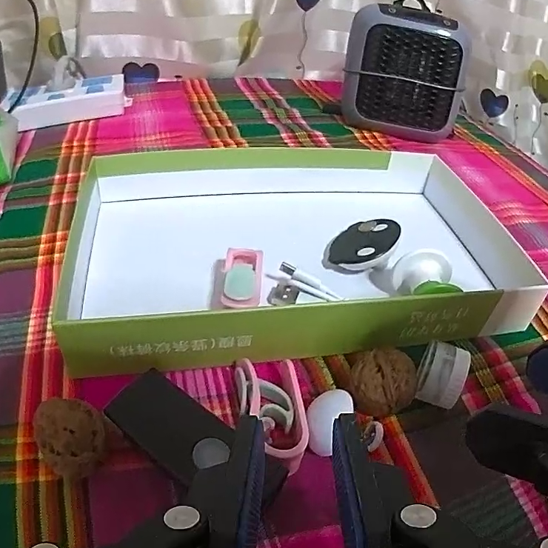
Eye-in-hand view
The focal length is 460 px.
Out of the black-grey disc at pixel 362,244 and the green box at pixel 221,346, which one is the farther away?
The black-grey disc.

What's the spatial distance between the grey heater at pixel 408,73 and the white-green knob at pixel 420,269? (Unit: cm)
26 cm.

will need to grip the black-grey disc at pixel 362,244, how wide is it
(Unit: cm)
4 cm.

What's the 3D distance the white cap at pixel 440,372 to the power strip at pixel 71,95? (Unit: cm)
42 cm.

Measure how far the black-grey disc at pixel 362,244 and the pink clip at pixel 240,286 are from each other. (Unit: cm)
8 cm.

